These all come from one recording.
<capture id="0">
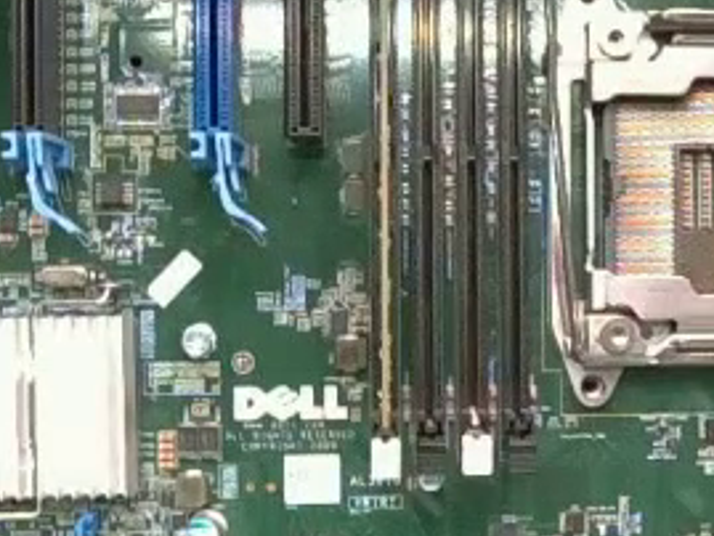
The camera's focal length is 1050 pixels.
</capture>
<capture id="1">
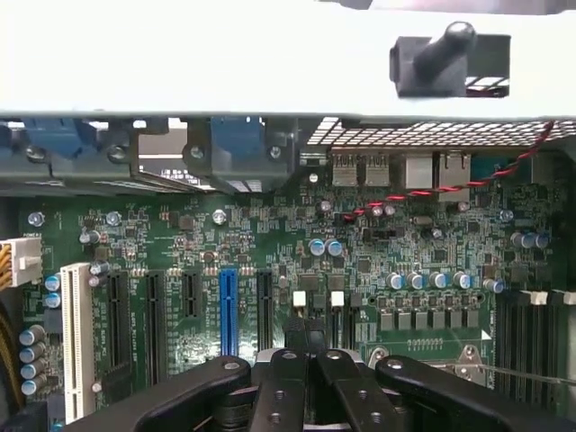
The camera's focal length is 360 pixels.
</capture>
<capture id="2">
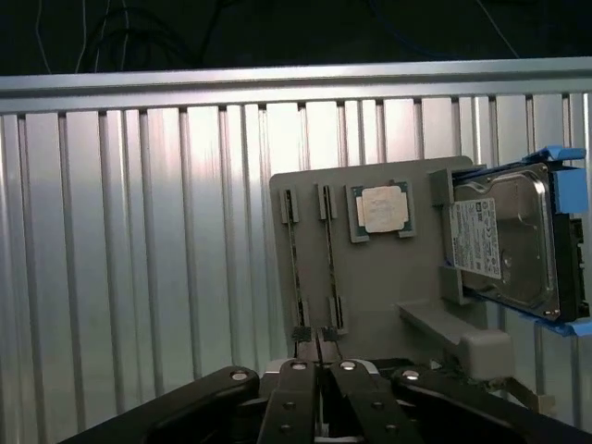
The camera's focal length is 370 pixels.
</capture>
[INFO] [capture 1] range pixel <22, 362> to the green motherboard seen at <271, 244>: 151 millimeters
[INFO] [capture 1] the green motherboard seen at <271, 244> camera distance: 205 millimeters
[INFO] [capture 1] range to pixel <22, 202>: 195 millimeters
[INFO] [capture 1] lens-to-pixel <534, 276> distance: 214 millimeters
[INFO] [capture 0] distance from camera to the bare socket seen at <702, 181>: 248 millimeters
